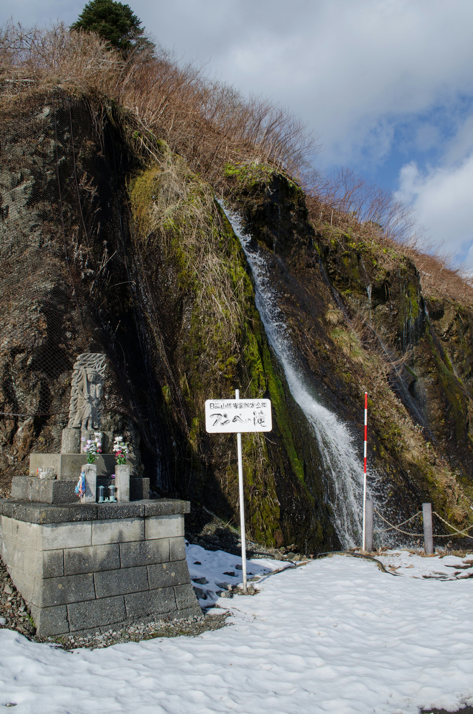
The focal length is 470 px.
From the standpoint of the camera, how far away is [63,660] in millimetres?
3594

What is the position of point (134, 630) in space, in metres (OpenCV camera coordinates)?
(-0.93, 2.48, 4.27)

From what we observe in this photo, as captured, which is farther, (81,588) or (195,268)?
(195,268)

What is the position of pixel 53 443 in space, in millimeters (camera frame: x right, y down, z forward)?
(-2579, 1225, 6656)

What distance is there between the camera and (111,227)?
9.38 meters

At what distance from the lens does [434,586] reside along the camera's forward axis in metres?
6.03

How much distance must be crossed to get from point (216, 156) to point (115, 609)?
1221cm

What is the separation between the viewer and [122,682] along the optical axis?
3.29 m

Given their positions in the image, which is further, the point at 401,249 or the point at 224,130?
the point at 401,249

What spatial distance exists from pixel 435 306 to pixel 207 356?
1488cm

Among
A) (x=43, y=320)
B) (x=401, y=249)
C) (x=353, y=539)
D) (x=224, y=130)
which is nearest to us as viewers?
(x=43, y=320)

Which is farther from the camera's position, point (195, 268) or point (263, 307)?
point (263, 307)

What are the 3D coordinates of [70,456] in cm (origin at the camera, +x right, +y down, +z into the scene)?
(-180, 108, 509)

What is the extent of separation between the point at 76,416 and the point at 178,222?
5.36 m

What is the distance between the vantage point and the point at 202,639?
421 centimetres

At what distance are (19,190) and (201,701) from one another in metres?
8.16

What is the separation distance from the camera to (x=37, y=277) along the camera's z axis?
7629mm

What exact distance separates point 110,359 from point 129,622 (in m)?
4.33

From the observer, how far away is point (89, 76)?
34.4ft

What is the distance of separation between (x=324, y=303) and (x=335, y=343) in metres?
1.68

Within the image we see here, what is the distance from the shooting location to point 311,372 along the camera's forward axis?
35.7 feet

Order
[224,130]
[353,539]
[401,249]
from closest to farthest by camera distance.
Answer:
1. [353,539]
2. [224,130]
3. [401,249]

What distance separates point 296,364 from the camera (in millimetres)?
10672
